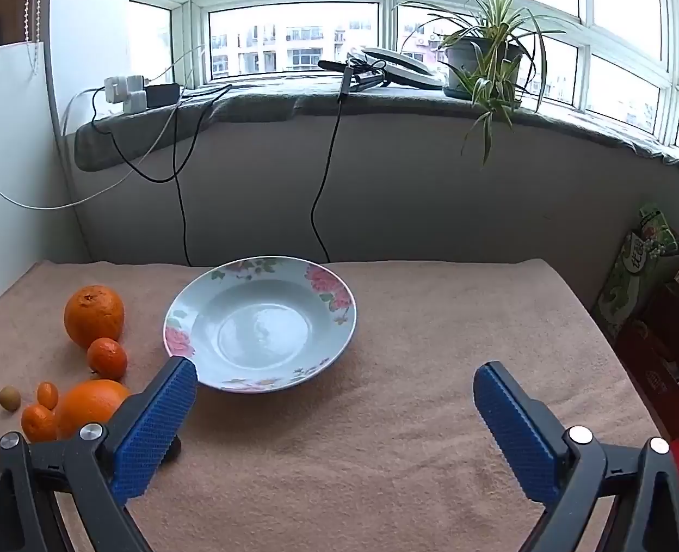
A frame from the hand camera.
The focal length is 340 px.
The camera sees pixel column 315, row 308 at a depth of 32.5 centimeters.
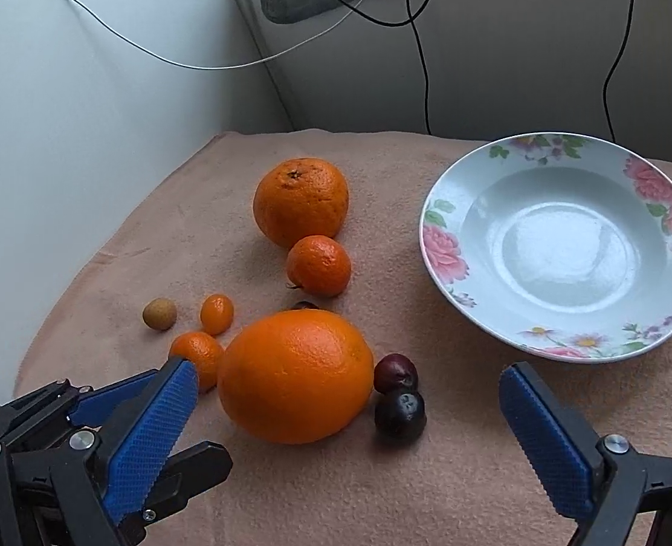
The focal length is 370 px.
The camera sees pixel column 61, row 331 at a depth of 31.8 centimeters.
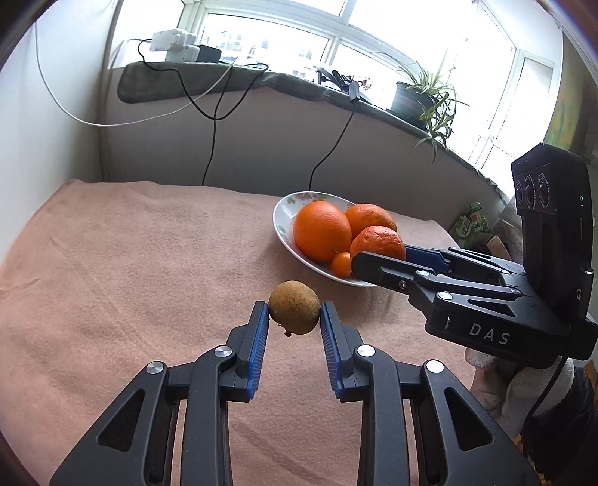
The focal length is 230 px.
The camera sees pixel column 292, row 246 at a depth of 24.5 centimeters.
